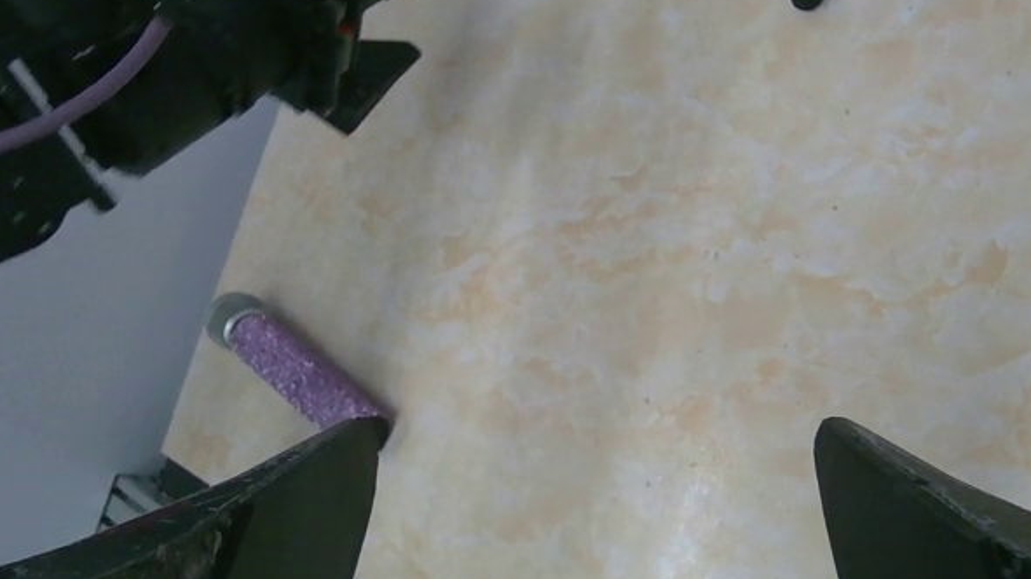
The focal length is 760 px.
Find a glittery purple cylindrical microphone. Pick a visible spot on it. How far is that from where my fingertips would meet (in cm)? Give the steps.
Where the fingertips would meet: pixel (594, 432), depth ≈ 14.9 cm
Glittery purple cylindrical microphone: pixel (252, 332), depth ≈ 59.7 cm
Forward = object depth − fingertip depth = 59.7 − 14.9 = 44.8 cm
Right of the fingertips ≈ -28.4 cm
Down from the fingertips ≈ -1.7 cm
Total distance = √(forward² + right² + down²) = √(44.8² + (-28.4)² + (-1.7)²) = 53.1 cm
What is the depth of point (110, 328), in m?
0.718
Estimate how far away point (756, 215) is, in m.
0.411
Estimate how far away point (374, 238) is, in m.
0.604
